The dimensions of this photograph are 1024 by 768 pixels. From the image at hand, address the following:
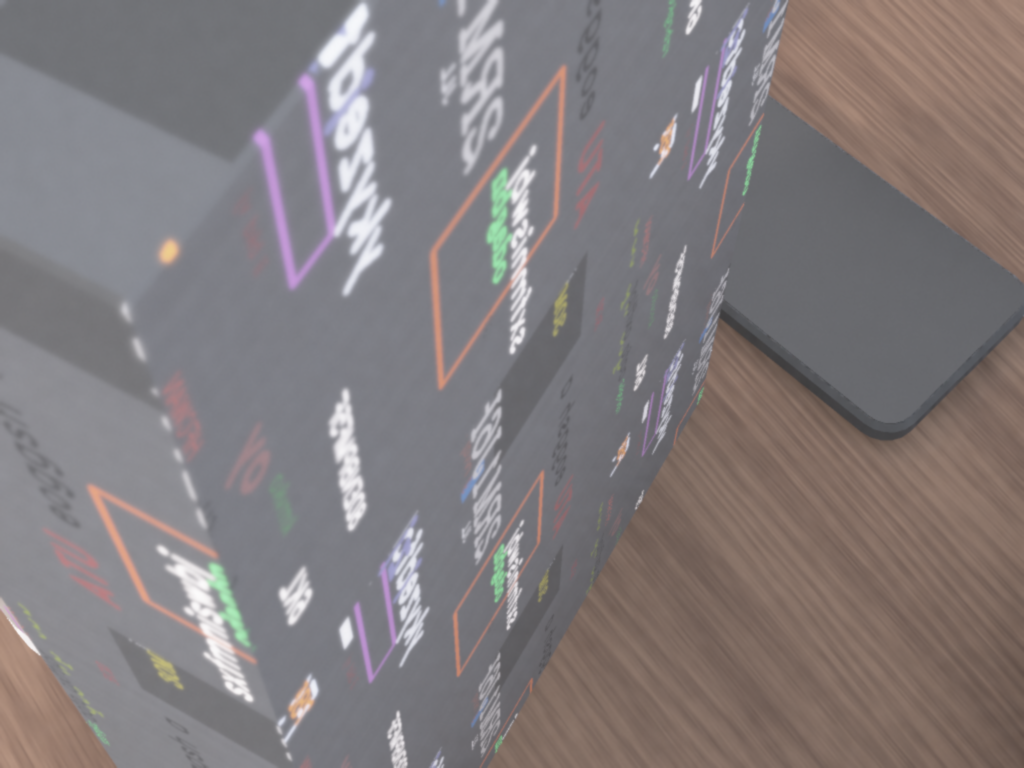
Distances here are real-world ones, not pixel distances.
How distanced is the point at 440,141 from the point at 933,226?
1.112 ft

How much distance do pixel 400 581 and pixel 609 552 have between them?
19.4 centimetres

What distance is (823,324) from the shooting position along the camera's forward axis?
1.570 ft

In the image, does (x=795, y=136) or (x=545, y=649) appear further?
(x=795, y=136)

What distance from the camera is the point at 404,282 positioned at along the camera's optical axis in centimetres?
19.7

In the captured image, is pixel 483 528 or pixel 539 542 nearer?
pixel 483 528

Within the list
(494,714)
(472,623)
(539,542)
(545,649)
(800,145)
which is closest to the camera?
(472,623)

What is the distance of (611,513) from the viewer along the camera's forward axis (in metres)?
0.42

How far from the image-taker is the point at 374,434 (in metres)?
0.21

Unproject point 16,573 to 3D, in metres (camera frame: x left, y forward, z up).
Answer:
(0.073, 0.242, -0.028)

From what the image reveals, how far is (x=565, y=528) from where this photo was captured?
369mm

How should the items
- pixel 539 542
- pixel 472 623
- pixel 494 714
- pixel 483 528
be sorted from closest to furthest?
pixel 483 528, pixel 472 623, pixel 539 542, pixel 494 714

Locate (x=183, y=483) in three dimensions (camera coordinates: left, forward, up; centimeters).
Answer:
(3.3, 16.6, -1.0)

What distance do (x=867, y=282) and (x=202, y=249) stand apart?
367 mm

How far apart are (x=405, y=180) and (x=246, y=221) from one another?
0.04m

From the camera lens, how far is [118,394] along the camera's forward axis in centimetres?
15.5

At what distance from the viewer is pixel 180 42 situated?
151mm

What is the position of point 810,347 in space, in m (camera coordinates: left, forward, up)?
(-0.087, 0.475, 0.011)

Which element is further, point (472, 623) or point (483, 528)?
point (472, 623)

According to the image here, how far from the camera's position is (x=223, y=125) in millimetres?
146

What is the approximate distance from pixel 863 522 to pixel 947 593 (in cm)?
3.0

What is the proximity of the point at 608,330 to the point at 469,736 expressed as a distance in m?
0.11

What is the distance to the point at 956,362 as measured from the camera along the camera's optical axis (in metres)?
0.47
